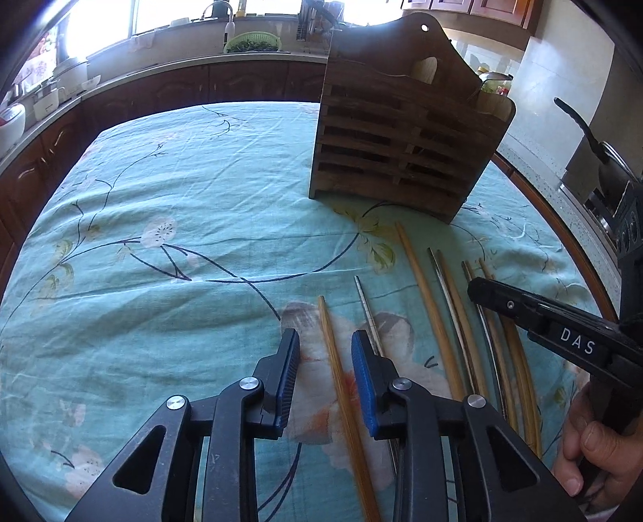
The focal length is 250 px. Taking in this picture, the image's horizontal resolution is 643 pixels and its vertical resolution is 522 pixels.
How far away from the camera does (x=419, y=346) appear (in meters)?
0.137

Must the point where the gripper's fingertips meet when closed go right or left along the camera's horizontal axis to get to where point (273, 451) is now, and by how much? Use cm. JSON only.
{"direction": "left", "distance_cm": 2.4}

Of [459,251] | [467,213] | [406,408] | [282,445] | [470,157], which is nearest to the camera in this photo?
[406,408]

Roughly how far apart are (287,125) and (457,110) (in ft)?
0.747

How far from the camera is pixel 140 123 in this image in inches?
10.50

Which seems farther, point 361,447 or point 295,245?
point 295,245

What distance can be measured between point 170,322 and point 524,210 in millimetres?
469

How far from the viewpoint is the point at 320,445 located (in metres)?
0.098

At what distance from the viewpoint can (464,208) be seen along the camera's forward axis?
0.244 metres

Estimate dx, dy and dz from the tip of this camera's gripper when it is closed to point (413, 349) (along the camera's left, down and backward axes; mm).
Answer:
(-52, 9, -5)

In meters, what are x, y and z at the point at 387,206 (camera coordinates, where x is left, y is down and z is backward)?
(-0.056, -0.061, -0.211)

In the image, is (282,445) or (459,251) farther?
(459,251)

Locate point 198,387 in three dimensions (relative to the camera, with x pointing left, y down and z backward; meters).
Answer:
(0.062, 0.056, -0.102)

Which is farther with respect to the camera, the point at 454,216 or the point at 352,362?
the point at 454,216

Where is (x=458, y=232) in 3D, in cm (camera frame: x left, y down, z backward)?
(-12.8, -4.1, -21.3)

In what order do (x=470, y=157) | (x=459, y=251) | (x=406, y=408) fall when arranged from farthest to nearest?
(x=459, y=251) > (x=470, y=157) > (x=406, y=408)

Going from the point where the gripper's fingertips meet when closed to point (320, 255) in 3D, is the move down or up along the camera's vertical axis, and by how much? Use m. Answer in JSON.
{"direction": "up", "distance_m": 0.047}

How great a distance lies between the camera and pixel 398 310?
150 millimetres

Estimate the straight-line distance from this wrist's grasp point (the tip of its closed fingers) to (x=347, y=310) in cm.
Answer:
2.4

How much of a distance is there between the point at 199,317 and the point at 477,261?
219 mm

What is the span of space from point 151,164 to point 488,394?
14.28 inches

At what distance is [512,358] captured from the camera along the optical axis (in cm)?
13.9

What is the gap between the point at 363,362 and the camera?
0.094m

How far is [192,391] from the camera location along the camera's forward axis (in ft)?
0.330

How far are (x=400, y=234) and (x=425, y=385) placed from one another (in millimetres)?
117

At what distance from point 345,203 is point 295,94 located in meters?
1.073

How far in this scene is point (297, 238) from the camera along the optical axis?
0.561 ft
